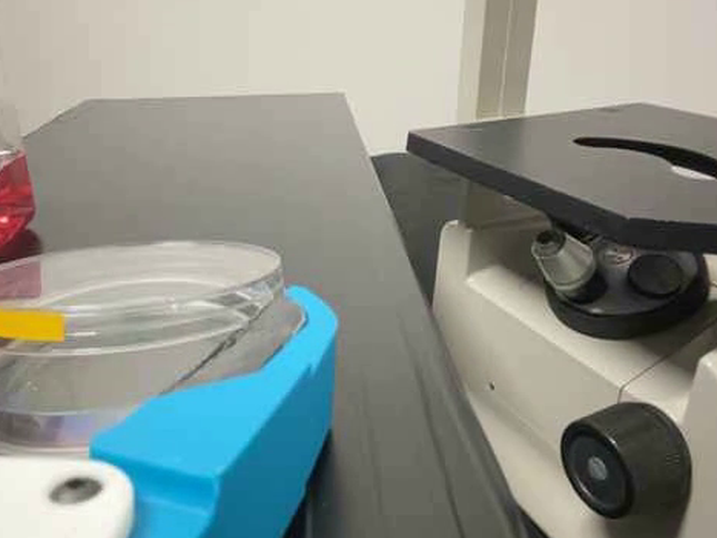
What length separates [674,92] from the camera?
1.067m

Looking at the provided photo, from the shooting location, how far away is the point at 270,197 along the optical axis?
1.167ft

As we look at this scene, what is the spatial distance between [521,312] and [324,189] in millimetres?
130

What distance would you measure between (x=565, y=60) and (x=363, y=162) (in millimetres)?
728

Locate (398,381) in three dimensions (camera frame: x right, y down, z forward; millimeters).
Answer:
(11, 33, 196)

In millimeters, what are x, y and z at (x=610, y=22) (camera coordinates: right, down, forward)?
(375, -369, 1015)

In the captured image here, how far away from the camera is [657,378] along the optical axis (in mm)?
317

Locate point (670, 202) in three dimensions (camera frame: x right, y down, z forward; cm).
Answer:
(12.2, -2.6, 27.0)

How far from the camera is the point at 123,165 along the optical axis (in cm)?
42.1

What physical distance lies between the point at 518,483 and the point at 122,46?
86.5 centimetres

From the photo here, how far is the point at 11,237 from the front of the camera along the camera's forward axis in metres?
0.295

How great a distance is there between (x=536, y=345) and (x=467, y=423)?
200mm

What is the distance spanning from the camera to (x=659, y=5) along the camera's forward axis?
39.85 inches

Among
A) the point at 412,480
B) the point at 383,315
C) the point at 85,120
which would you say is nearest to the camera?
the point at 412,480

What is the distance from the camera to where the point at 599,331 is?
1.129ft

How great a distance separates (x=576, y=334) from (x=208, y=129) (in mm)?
313

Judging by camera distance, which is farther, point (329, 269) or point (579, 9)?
point (579, 9)

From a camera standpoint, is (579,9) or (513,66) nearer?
(513,66)

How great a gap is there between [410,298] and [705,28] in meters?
1.004

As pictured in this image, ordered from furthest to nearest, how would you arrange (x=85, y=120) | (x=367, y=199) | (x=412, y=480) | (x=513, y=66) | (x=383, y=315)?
1. (x=85, y=120)
2. (x=513, y=66)
3. (x=367, y=199)
4. (x=383, y=315)
5. (x=412, y=480)

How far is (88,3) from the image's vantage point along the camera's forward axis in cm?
94.3

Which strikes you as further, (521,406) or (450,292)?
(450,292)

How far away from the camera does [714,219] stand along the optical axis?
0.832ft
